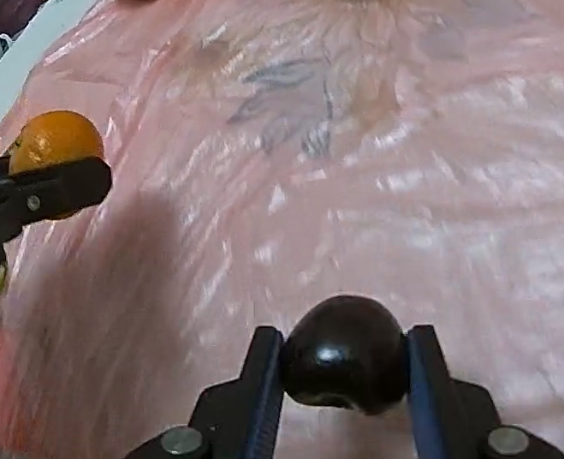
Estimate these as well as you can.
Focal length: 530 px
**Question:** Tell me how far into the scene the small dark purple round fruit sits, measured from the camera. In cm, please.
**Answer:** ~10.7 centimetres

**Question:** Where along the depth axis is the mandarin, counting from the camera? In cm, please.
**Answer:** ~19.0 centimetres

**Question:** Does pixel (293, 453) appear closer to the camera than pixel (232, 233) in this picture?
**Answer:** Yes

